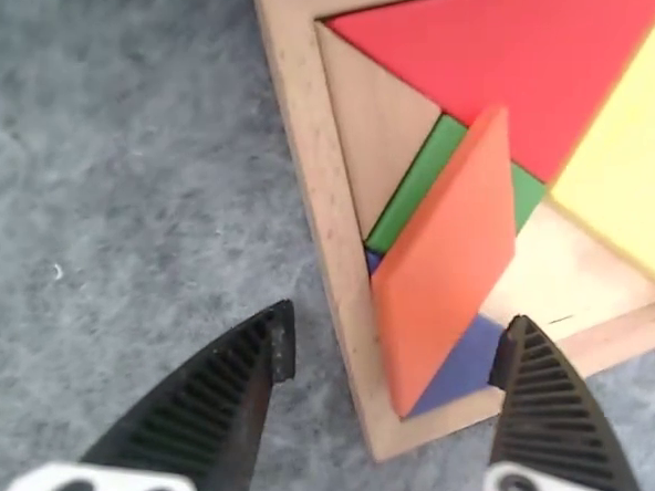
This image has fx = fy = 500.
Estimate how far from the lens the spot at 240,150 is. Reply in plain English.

Somewhere near 11.7 cm.

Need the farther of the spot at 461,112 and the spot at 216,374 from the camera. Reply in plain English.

It's the spot at 461,112.

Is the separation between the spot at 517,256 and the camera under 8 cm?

No.

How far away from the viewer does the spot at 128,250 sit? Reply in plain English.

Around 11.4 cm.

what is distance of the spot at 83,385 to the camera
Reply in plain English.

It's 11.8 cm away.

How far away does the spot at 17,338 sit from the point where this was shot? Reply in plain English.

It's about 11.0 cm away.

